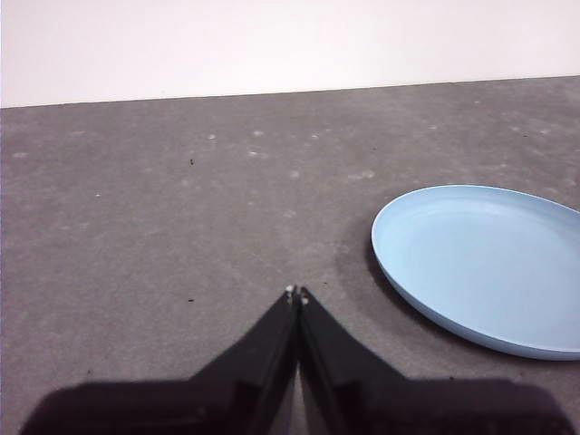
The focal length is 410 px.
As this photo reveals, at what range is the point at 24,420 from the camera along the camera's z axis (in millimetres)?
221

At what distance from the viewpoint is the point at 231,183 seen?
1.496 ft

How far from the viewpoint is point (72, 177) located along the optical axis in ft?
1.517

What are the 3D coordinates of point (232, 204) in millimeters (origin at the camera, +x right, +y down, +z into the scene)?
(-66, -14, 419)

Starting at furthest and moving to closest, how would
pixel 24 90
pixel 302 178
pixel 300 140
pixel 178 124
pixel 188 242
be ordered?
pixel 24 90 > pixel 178 124 > pixel 300 140 > pixel 302 178 > pixel 188 242

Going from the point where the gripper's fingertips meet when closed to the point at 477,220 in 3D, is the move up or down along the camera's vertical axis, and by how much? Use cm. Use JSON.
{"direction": "up", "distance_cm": 2.5}

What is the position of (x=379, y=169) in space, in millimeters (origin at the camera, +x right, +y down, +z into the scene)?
(99, -59, 493)

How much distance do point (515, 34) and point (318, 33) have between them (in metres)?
0.397

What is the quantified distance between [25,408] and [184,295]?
11.3cm

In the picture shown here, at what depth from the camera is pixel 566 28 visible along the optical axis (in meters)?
0.822

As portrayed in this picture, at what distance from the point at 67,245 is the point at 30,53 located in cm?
45.6

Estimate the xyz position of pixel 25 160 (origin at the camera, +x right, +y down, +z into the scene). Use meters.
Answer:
(-0.327, -0.069, 0.499)

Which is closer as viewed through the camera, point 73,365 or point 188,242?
point 73,365

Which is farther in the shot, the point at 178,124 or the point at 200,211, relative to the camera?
the point at 178,124

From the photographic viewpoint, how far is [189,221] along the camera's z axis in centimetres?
38.9

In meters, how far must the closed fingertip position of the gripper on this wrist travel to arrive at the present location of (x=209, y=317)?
0.170

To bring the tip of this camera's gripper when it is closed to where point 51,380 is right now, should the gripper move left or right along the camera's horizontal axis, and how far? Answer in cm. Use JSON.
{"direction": "left", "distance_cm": 14.5}

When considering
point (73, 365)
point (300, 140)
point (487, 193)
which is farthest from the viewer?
point (300, 140)

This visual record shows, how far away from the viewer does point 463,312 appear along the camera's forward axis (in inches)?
11.40

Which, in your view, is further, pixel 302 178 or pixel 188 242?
pixel 302 178

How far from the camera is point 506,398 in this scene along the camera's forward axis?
0.054 metres

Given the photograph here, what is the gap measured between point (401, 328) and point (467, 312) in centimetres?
5.0

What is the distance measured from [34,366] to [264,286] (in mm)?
153

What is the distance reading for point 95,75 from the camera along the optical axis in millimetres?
678

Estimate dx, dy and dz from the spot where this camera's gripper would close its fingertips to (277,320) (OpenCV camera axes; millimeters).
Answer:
(-5, -1, -28)

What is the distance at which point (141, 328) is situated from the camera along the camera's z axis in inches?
10.90

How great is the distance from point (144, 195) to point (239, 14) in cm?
40.4
